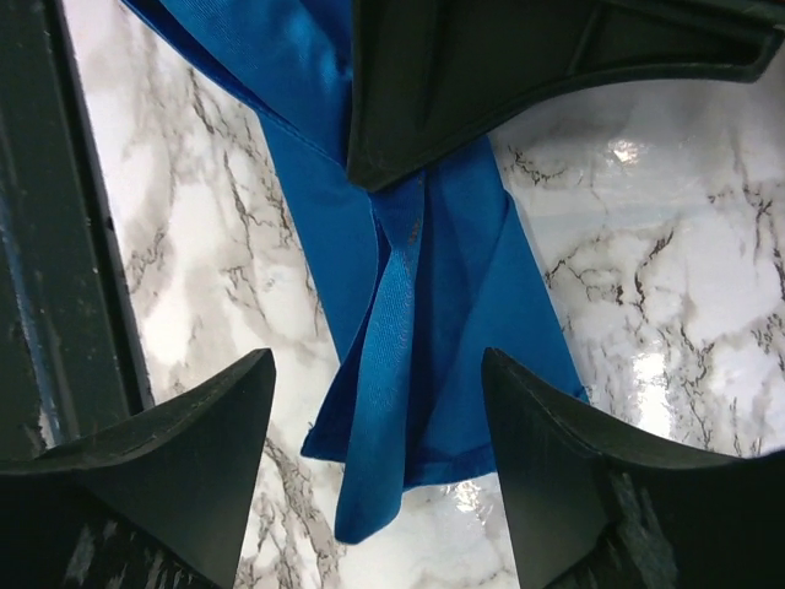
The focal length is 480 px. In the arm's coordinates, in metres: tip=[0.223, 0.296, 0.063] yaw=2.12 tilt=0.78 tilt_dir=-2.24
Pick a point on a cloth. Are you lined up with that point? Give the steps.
Cloth: at (429, 281)
Where the gripper would land if lowered vertically: (383, 355)
Gap right in the image ≈ 0.007 m
Gap up in the image ≈ 0.021 m
Image right, in the arm's axes = (cos(yaw), sin(yaw)) = (cos(2.12), sin(2.12)) = (-0.522, 0.853)
Image up, in the arm's axes = (-sin(yaw), cos(yaw)) = (-0.853, -0.522)
Move = gap right × image right + gap up × image up = 0.007 × (-0.522, 0.853) + 0.021 × (-0.853, -0.522) = (-0.022, -0.005) m
Target = tip + move = (0.223, 0.296) + (-0.022, -0.005) = (0.201, 0.291) m
Distance to move = √((-0.022)² + (-0.005)²) = 0.023 m
Lined up (within 0.02 m)? 0.023 ≥ 0.02, so no
